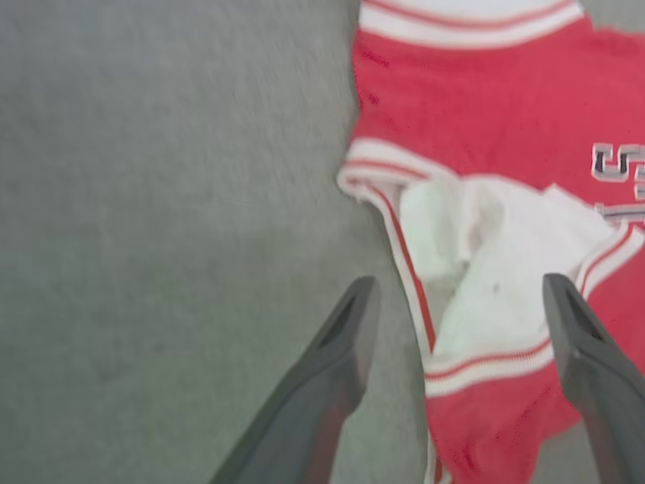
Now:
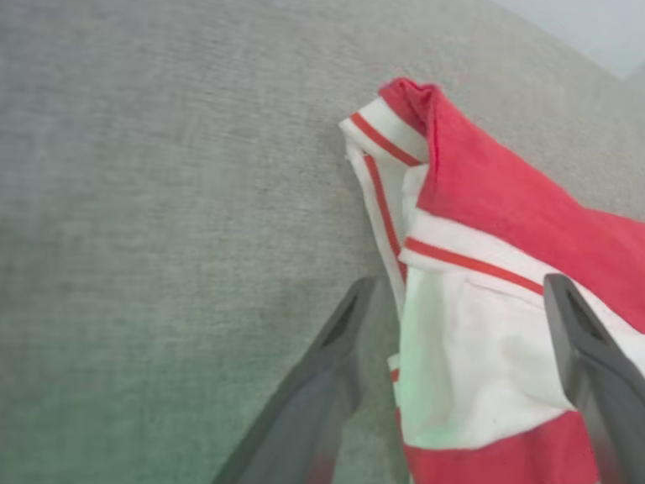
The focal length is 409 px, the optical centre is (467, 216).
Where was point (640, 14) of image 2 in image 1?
out of view
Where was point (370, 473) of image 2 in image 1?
[407, 437]
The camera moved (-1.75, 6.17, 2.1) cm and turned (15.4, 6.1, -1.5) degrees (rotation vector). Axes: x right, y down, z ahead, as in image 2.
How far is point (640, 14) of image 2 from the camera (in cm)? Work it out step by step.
Same point in image 1: out of view, so can't triangulate
Estimated depth ≈ 64.2 cm
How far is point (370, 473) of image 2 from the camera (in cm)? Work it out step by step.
Same point in image 1: (407, 437)
Lens distortion: small
With the camera's turn undone = (407, 437) rotated by (-15.4, -6.1, 1.5) degrees = (334, 614)
Shift in y = 614 - 473 = 141 px
Pixels from centre = 614 - 216 = 398 px
Depth = (focal length · move down - pixels from centre · move ahead) / shift = (409 · 6.17 - 398 · 2.1) / 141 = (2523.53 - 835.8) / 141 = 1687.73 / 141 = 12.0 cm
